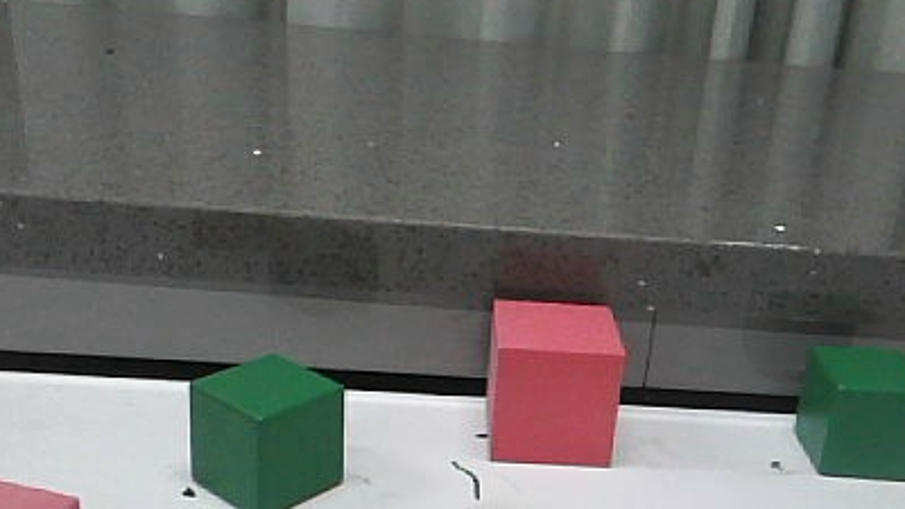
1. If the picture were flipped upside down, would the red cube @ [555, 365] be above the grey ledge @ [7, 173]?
Yes.
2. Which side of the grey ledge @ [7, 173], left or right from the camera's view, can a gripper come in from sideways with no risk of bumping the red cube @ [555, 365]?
Left.
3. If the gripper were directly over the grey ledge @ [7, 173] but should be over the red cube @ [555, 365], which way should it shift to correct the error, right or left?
Right.
